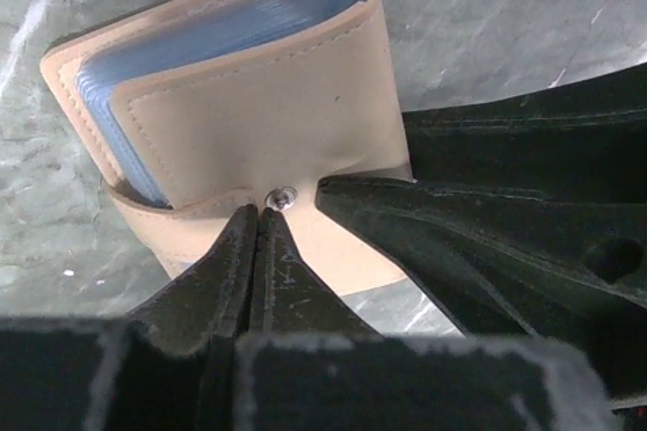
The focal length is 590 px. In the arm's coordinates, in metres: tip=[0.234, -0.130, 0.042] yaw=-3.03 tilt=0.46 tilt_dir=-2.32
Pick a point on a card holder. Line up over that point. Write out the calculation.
Card holder: pixel (227, 92)
Spot straight below the gripper: (226, 146)
Error right in the picture ≈ -0.007 m
Error up in the picture ≈ 0.037 m
Picture right, in the arm's axes = (cos(yaw), sin(yaw)) = (cos(-3.03), sin(-3.03)) = (-0.994, -0.111)
Picture up, in the arm's axes = (-sin(yaw), cos(yaw)) = (0.111, -0.994)
Move = error right × picture right + error up × picture up = -0.007 × (-0.994, -0.111) + 0.037 × (0.111, -0.994) = (0.011, -0.036) m
Target = tip + move = (0.234, -0.130) + (0.011, -0.036) = (0.245, -0.166) m
Length of the move = √(0.011² + (-0.036)²) = 0.038 m
Already lined up (within 0.02 m)? 0.038 ≥ 0.02, so no
